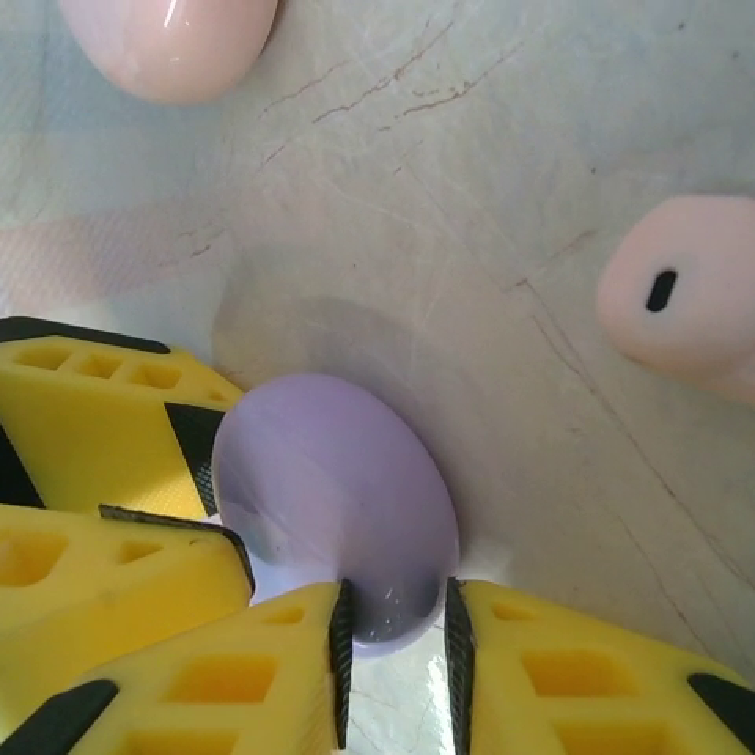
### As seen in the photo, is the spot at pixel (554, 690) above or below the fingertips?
Below

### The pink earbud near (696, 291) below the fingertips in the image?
No

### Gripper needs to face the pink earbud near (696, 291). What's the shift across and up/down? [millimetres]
Right 23 millimeters, up 57 millimeters

